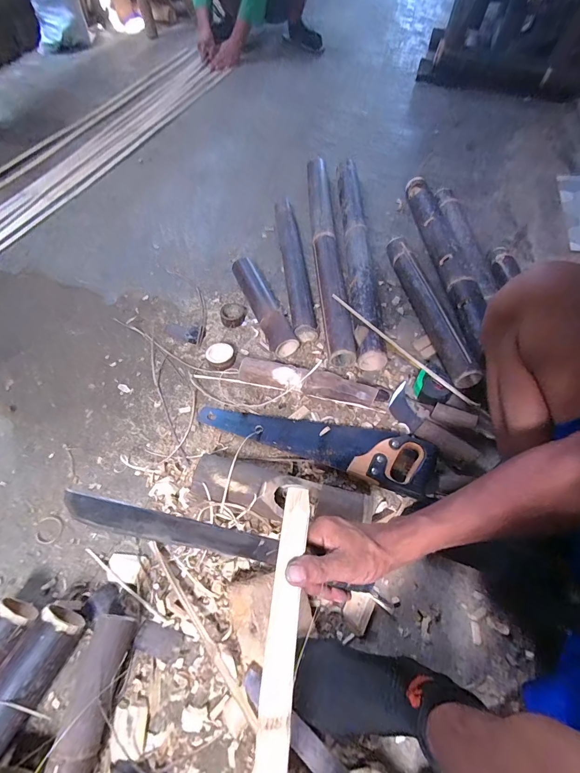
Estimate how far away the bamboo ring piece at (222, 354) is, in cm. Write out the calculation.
Edges: (205, 355), (236, 355)
Real span ≈ 7.2 cm
Span in the image = 236 - 205 = 31 px
Focal length ≈ 340 px
Distance from the camera = focal length × real span / span in the image = 340 × 7.2 / 31 = 79.0 cm
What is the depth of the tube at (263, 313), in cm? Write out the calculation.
Edges: (240, 257), (289, 356)
Real span ≈ 27.0 cm
Span in the image = √((289 - 240)² + (356 - 257)²) = 110 px
Distance from the camera = focal length × real span / span in the image = 340 × 27.0 / 110 = 83.5 cm
